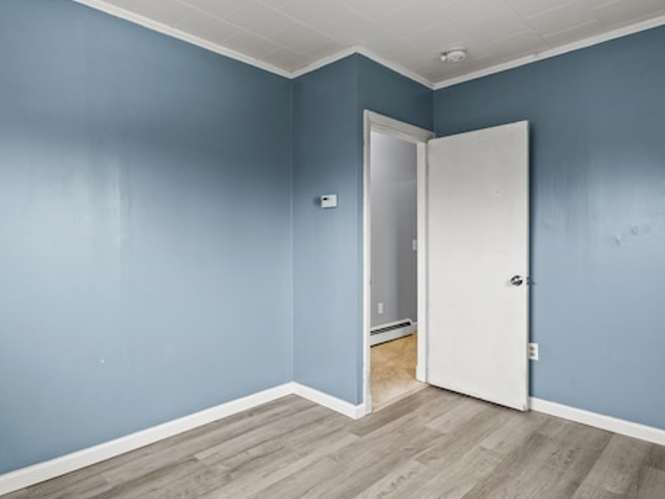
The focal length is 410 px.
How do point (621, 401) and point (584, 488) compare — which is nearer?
point (584, 488)

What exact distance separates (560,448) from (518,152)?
2023mm

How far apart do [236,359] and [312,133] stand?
1.84 m

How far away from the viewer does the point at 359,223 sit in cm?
305

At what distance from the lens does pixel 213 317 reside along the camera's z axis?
294 centimetres

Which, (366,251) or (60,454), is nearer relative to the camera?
(60,454)

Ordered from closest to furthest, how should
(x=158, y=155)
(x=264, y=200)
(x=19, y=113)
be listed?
(x=19, y=113) < (x=158, y=155) < (x=264, y=200)

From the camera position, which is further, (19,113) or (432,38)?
(432,38)

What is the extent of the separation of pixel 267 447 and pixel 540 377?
2.06m

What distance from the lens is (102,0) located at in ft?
7.88

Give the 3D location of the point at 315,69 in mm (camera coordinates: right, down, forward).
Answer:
(-133, -1408, 3270)

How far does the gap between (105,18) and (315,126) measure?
1508 millimetres

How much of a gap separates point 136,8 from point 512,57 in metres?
2.65

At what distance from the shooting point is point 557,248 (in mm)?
3034

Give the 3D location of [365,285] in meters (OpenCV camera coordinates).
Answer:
(0.24, 0.27, 3.06)

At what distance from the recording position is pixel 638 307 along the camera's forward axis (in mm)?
2700

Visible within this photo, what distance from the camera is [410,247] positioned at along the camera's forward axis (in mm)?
5764

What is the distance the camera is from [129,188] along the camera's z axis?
99.4 inches

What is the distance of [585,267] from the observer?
2910 millimetres

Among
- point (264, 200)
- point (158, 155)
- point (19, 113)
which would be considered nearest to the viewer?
point (19, 113)

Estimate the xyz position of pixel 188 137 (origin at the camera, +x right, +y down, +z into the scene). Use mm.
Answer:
(-968, -750, 2794)

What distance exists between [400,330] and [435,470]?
311cm

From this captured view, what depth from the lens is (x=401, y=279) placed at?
5617mm
